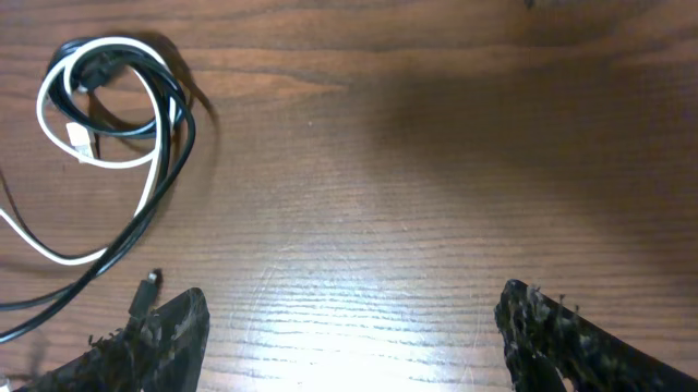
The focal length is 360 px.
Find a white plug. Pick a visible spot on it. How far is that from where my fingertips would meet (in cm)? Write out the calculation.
Where the fingertips would meet: pixel (345, 324), depth ≈ 9.5 cm
White plug: pixel (81, 136), depth ≈ 22.7 cm
Ahead = object depth - fingertip depth = 22.7 - 9.5 = 13.2 cm
Right of the fingertips ≈ -17.1 cm
Down from the fingertips ≈ -7.2 cm
Total distance = √(ahead² + right² + down²) = √(13.2² + (-17.1)² + (-7.2)²) = 22.8 cm
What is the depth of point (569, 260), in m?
0.18
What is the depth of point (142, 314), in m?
0.22
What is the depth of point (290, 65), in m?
0.21
